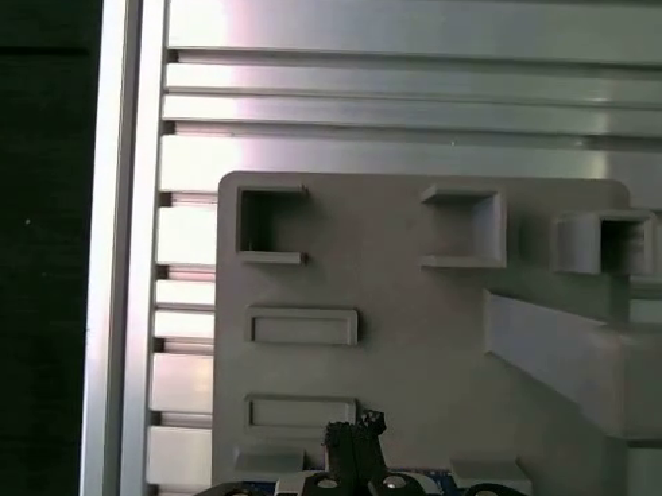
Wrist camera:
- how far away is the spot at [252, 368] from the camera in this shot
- 0.282 meters or so.
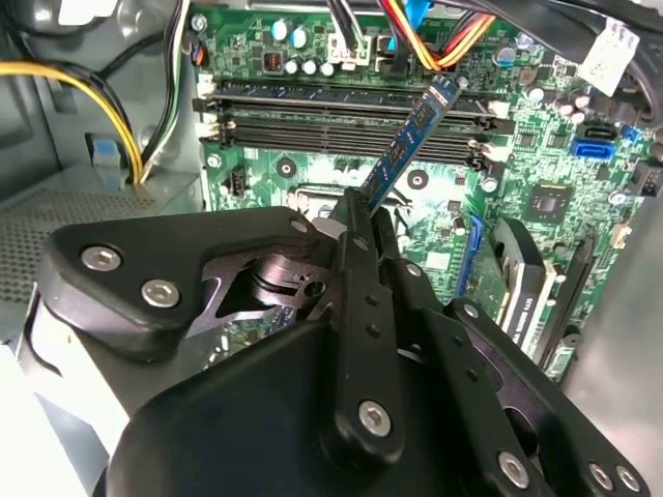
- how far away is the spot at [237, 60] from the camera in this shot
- 0.211 meters or so.
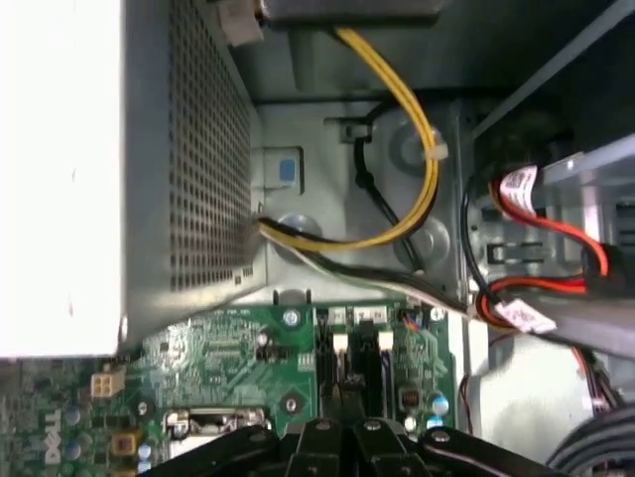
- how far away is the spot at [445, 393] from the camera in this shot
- 0.196 meters or so.
